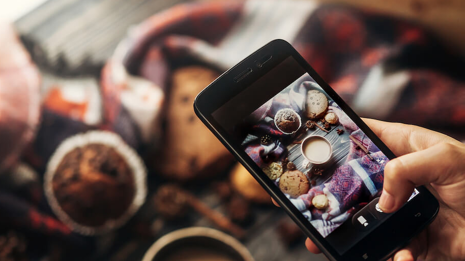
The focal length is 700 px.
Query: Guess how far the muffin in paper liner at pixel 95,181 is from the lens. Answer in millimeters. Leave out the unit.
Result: 483
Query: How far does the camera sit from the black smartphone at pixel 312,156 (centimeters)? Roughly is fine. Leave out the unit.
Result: 39
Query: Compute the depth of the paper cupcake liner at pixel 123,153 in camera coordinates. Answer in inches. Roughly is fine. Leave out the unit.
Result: 20
